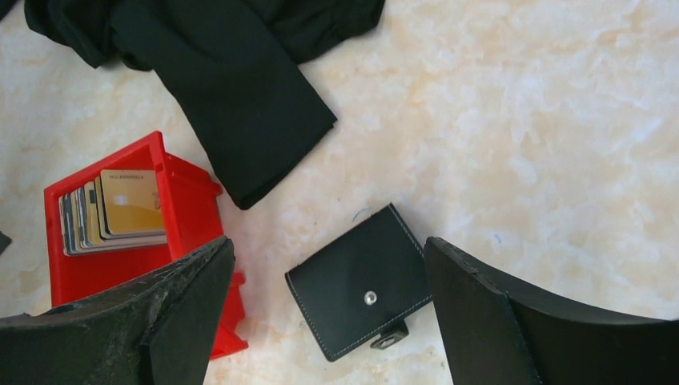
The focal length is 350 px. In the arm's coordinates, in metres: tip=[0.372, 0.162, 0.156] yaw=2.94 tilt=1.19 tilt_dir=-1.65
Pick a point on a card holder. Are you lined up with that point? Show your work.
Card holder: pixel (360, 281)
Going straight down, the gripper lands at: (378, 269)
Gap right in the picture ≈ -0.013 m
Gap up in the picture ≈ -0.009 m
Picture right, in the arm's axes = (cos(yaw), sin(yaw)) = (cos(2.94), sin(2.94)) = (-0.980, 0.200)
Picture up, in the arm's axes = (-sin(yaw), cos(yaw)) = (-0.200, -0.980)
Move = gap right × picture right + gap up × picture up = -0.013 × (-0.980, 0.200) + (-0.009) × (-0.200, -0.980) = (0.015, 0.006) m
New position = tip + move = (0.372, 0.162) + (0.015, 0.006) = (0.387, 0.168) m
Distance to move = √(0.015² + 0.006²) = 0.016 m
Lined up (within 0.02 m)? 0.016 < 0.02, so yes
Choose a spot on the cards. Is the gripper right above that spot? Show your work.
Cards: pixel (115, 210)
Going straight down, the gripper lands at: (378, 269)
Gap right in the picture ≈ -0.197 m
Gap up in the picture ≈ 0.044 m
Picture right, in the arm's axes = (cos(yaw), sin(yaw)) = (cos(2.94), sin(2.94)) = (-0.980, 0.200)
Picture up, in the arm's axes = (-sin(yaw), cos(yaw)) = (-0.200, -0.980)
Move = gap right × picture right + gap up × picture up = -0.197 × (-0.980, 0.200) + 0.044 × (-0.200, -0.980) = (0.184, -0.083) m
New position = tip + move = (0.372, 0.162) + (0.184, -0.083) = (0.556, 0.079) m
Distance to move = √(0.184² + (-0.083)²) = 0.202 m
Lined up (within 0.02 m)? 0.202 ≥ 0.02, so no
